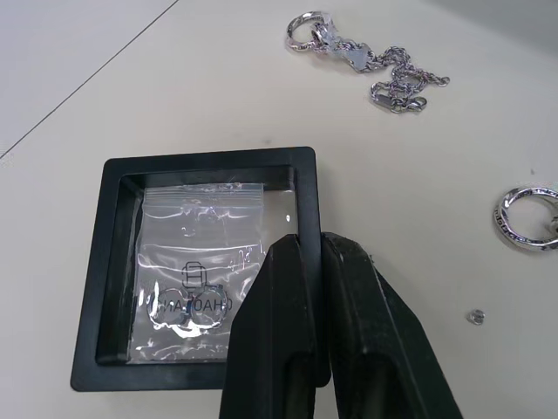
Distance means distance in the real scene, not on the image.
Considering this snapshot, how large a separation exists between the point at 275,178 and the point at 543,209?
0.084m

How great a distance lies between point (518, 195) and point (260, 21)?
127 mm

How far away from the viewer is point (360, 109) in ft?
0.431

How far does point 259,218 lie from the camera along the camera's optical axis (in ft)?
0.348

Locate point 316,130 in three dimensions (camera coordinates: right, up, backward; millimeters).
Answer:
(15, 30, -132)

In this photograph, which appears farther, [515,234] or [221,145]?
[221,145]

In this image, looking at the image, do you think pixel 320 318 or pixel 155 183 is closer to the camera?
pixel 320 318

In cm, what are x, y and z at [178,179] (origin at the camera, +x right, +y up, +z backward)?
(-3.1, 0.9, -10.8)

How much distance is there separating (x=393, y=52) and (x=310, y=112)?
1.61 inches

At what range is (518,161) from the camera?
11.2 cm

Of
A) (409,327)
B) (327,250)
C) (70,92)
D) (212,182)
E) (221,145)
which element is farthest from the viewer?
(70,92)

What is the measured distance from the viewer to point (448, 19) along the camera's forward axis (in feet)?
0.446

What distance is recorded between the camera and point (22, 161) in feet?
0.531

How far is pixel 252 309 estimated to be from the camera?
68 millimetres

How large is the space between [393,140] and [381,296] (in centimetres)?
7.3

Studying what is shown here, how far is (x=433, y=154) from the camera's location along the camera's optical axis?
11.9cm

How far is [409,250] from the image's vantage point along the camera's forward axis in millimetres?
109

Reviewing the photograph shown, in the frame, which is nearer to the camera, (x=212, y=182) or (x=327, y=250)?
(x=327, y=250)

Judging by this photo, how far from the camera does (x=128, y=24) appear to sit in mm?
179

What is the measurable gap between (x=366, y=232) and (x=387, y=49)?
0.077m

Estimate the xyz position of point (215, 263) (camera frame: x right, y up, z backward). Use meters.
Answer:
(-0.018, -0.016, -0.102)

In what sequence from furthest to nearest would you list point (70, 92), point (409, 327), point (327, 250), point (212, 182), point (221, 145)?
point (70, 92), point (221, 145), point (212, 182), point (327, 250), point (409, 327)

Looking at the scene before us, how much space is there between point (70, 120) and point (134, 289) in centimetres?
10.7
